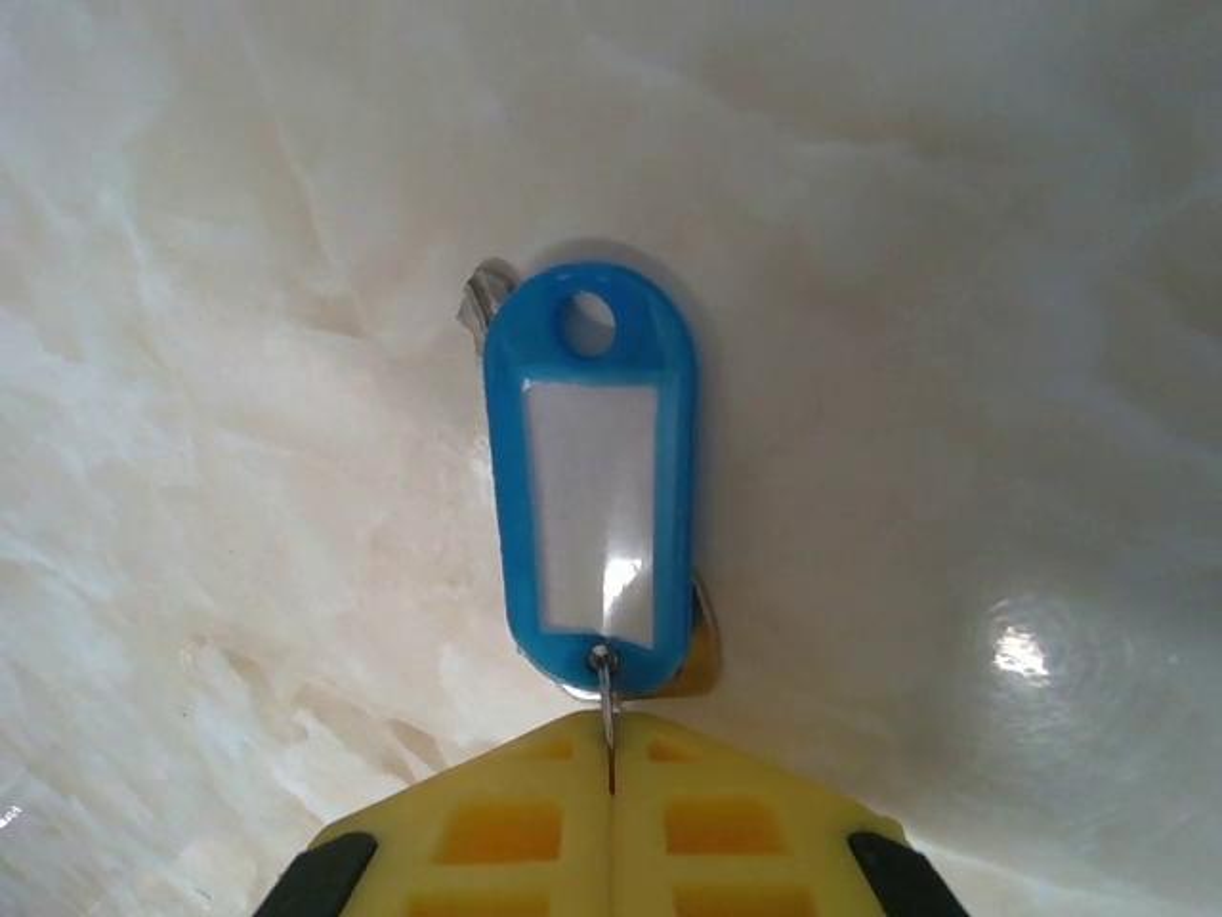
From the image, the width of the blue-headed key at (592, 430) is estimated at 2.1 cm.
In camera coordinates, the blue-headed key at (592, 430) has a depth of 7.5 cm.
